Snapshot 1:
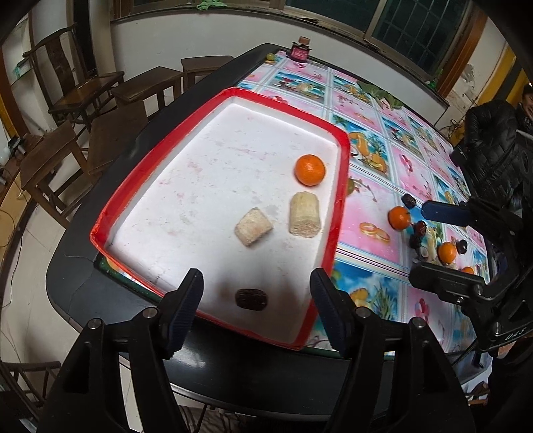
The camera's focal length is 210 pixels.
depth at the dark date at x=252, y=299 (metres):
0.16
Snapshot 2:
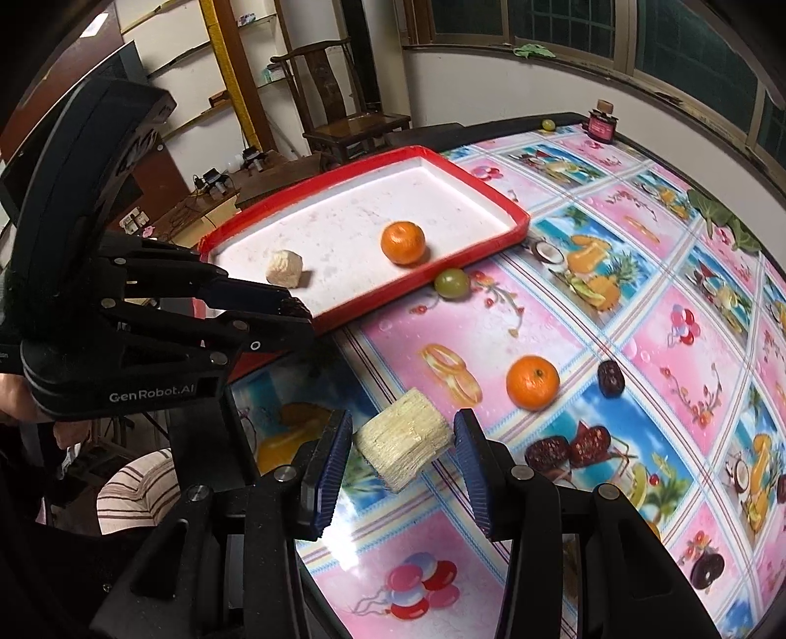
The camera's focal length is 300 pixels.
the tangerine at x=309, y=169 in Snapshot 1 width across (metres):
0.04
